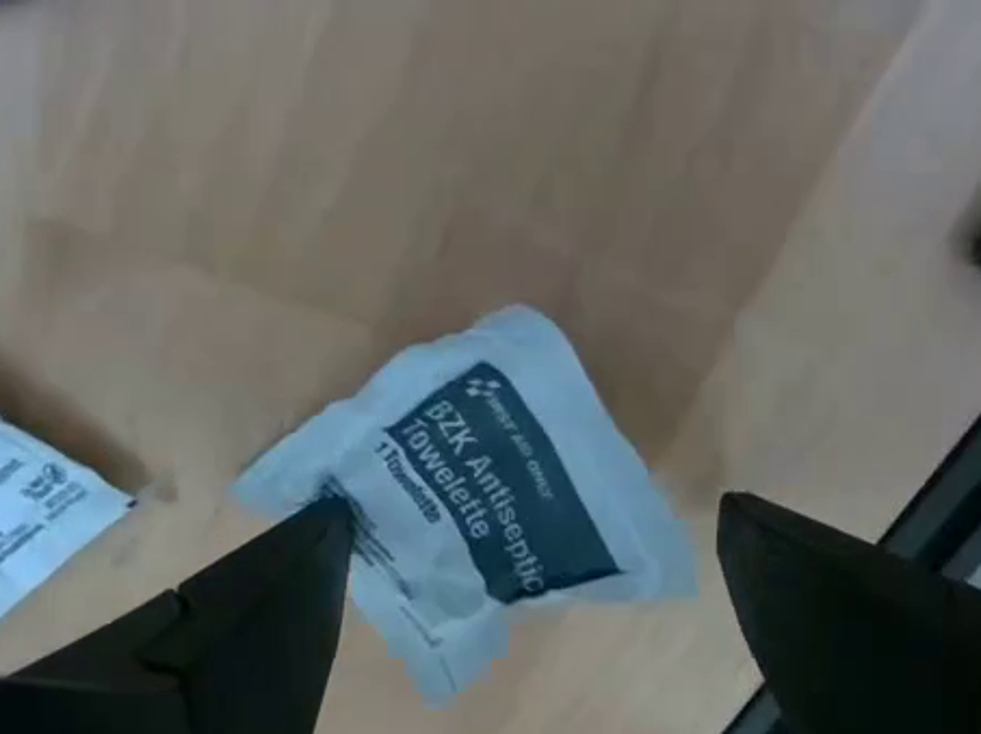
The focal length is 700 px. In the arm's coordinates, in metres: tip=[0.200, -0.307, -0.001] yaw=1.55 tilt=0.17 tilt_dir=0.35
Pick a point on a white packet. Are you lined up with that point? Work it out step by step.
White packet: pixel (484, 464)
Where the gripper would land: (527, 518)
Error right in the image: about -0.007 m
Error up in the image: about 0.013 m
Image right, in the arm's axes = (cos(yaw), sin(yaw)) = (cos(1.55), sin(1.55)) = (0.021, 1.000)
Image up, in the arm's axes = (-sin(yaw), cos(yaw)) = (-1.000, 0.021)
Move = error right * image right + error up * image up = -0.007 * (0.021, 1.000) + 0.013 * (-1.000, 0.021) = (-0.013, -0.007) m
Target = tip + move = (0.200, -0.307) + (-0.013, -0.007) = (0.187, -0.314) m
Distance to move = sqrt((-0.013)^2 + (-0.007)^2) = 0.015 m
Lined up (within 0.02 m)? 0.015 < 0.02, so yes
